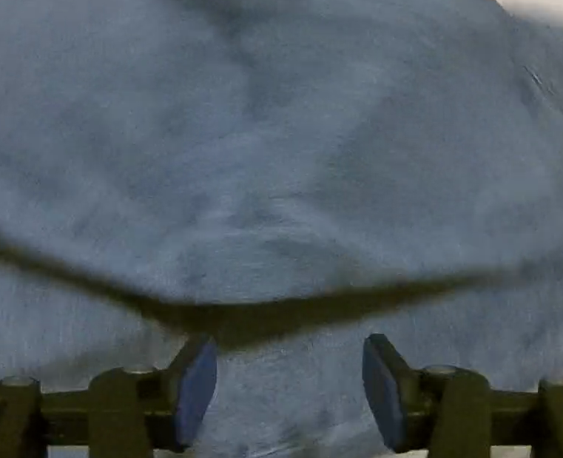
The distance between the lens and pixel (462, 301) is 0.262 meters.
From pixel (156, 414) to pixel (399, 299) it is 0.174 meters.
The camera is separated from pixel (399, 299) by 0.249 meters.
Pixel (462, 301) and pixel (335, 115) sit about 0.111 meters from each other.
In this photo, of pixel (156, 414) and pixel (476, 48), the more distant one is pixel (476, 48).
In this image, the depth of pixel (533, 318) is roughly 0.277 meters.
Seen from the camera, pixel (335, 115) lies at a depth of 0.257 meters.
